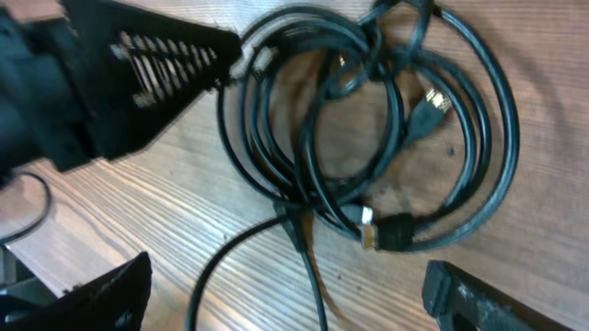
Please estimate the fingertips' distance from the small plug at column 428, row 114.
12.6 centimeters
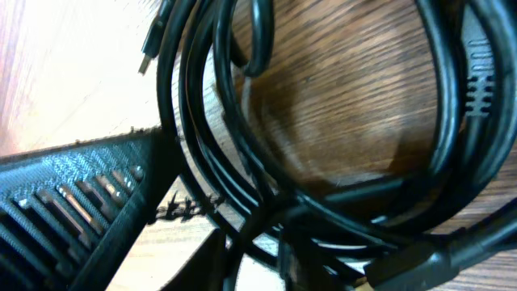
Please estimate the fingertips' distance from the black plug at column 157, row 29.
10.6 centimeters
